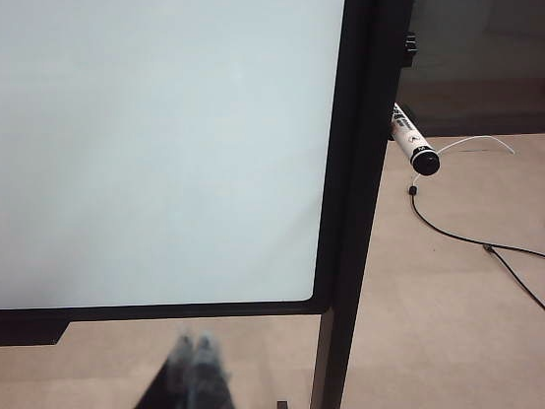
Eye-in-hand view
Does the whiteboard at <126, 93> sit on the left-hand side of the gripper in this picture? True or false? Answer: True.
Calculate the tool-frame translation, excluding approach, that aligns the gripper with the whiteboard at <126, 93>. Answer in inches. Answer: It's 2.7 inches to the left and 1.1 inches down.
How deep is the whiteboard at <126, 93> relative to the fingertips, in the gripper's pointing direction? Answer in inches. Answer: 8.5 inches along the approach axis.
